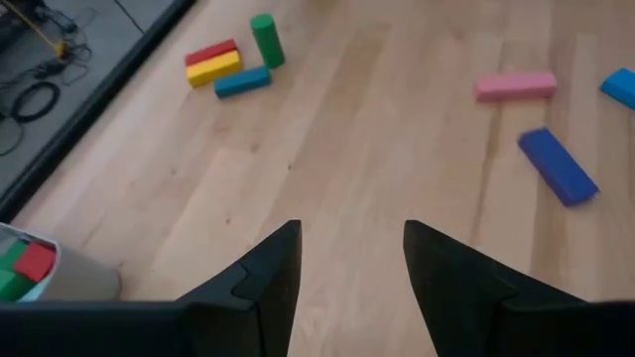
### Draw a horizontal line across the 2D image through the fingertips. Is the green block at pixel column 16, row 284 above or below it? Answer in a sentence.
The green block at pixel column 16, row 284 appears below the fingertips in the 2D image.

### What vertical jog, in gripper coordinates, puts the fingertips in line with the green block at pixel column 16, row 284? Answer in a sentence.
For the arm to point straight at the green block at pixel column 16, row 284, its up/down shift in the tool frame is 14.0 cm down.

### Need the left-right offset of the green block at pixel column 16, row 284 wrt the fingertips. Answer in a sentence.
Laterally, the green block at pixel column 16, row 284 lies away from the gripper tips by 30.0 cm left.

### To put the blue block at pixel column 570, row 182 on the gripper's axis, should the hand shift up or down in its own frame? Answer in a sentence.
In the gripper's frame, the vertical direction toward the blue block at pixel column 570, row 182 is down.

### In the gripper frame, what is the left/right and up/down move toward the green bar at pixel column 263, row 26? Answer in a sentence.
Before approaching the green bar at pixel column 263, row 26, the arm must first move 7.9 cm left and 10.0 cm up.

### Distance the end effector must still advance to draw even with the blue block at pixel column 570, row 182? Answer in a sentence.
Only counting the approach direction, the blue block at pixel column 570, row 182 is forward of the fingertip plane by 16.0 cm.

